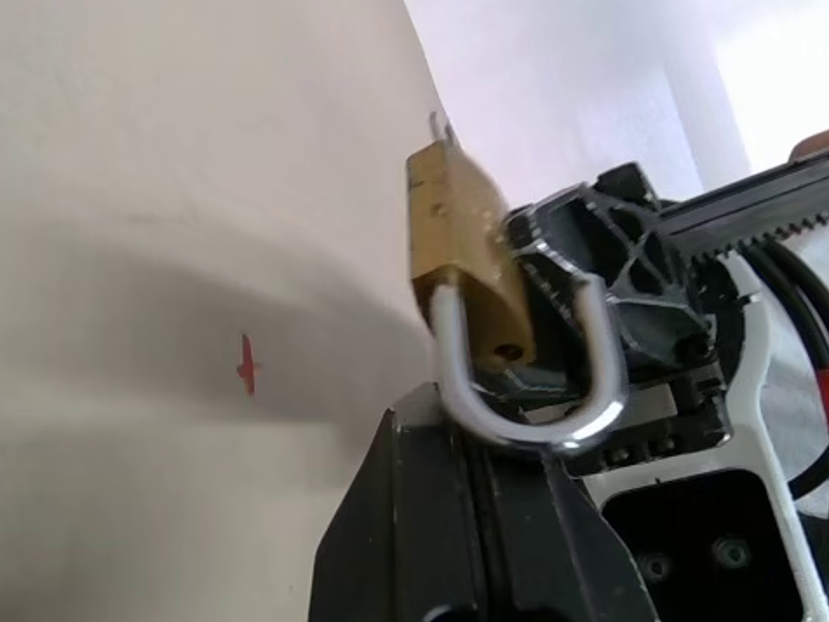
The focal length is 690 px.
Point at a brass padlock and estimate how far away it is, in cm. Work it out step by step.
Pixel: (458, 209)
Edge pixels: (436, 141), (487, 367)
Apparent span = √((487 − 436)² + (367 − 141)²) = 232 px
Physical span ≈ 3.1 cm
Distance = focal length × physical span / apparent span = 690 × 3.1 / 232 = 9.2 cm
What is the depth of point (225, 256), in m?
0.169
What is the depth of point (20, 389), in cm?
9.8
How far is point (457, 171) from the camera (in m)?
0.090
